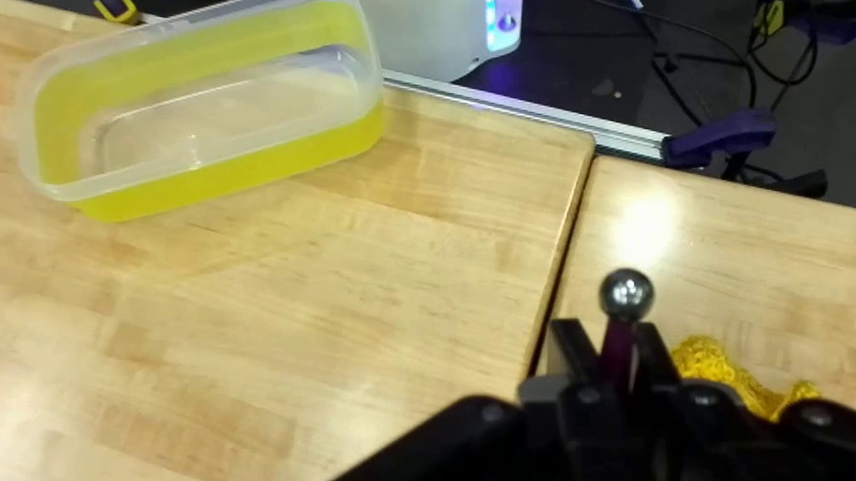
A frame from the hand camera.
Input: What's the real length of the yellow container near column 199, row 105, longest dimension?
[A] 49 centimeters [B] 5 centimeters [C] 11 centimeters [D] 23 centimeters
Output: [D] 23 centimeters
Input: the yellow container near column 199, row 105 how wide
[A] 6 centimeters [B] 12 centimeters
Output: [B] 12 centimeters
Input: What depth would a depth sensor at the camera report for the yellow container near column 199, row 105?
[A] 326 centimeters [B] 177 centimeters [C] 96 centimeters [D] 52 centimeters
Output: [D] 52 centimeters
